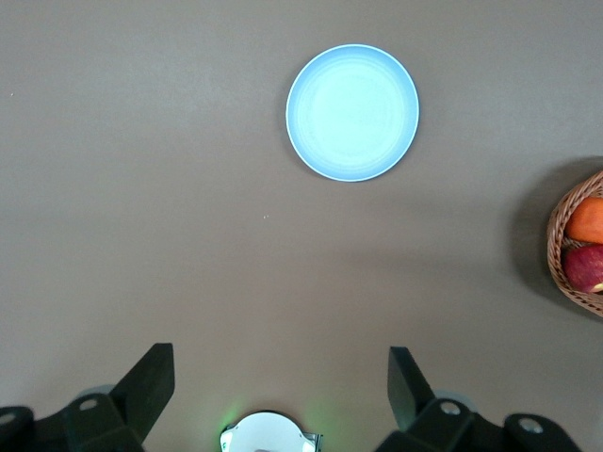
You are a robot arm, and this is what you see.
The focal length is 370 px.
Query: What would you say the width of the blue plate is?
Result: 201 millimetres
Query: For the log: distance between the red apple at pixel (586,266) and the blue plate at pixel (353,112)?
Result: 406 millimetres
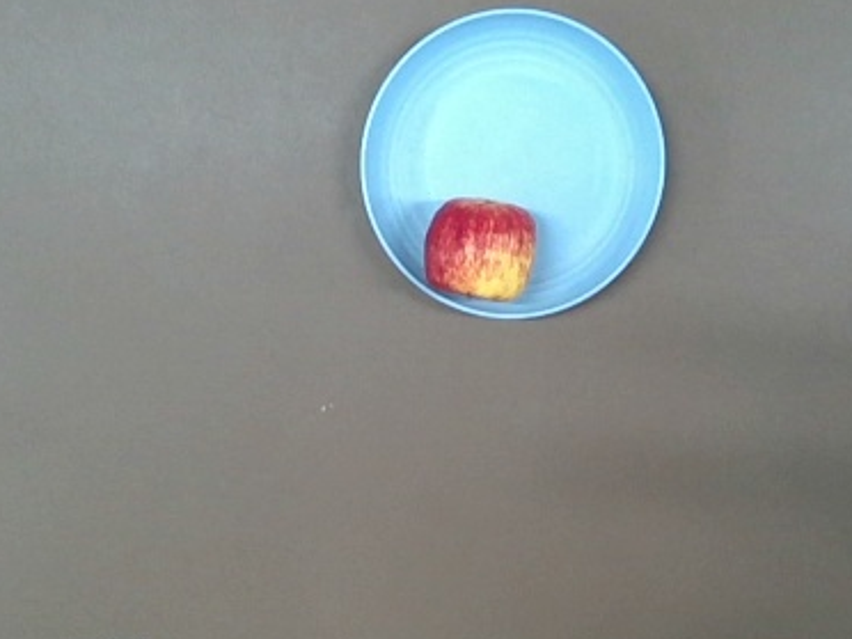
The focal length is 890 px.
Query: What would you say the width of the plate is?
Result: 201 millimetres
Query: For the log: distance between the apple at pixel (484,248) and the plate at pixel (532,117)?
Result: 108 millimetres
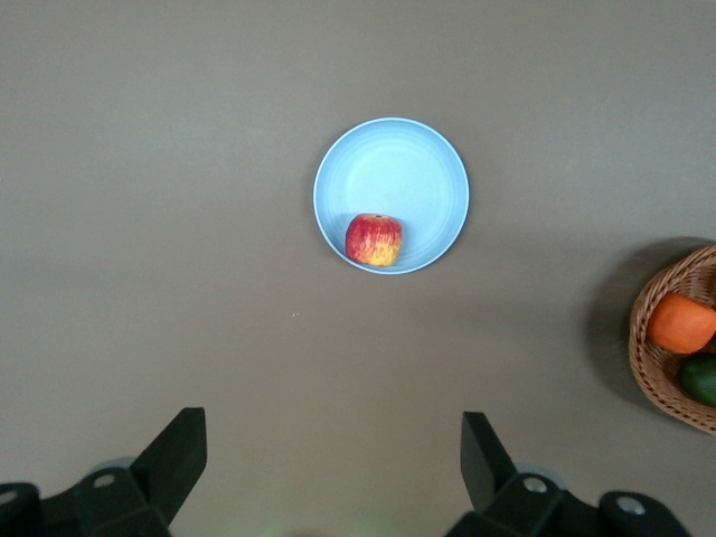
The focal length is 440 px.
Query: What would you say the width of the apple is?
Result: 71 millimetres
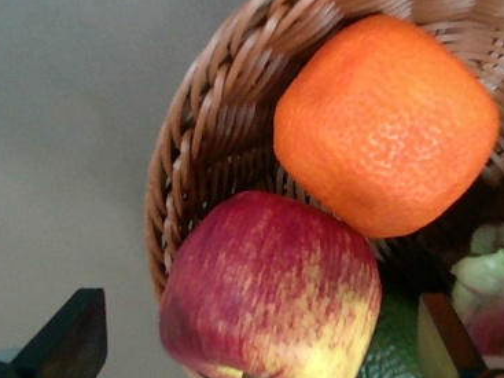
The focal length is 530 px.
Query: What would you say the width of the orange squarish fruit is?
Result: 67 millimetres
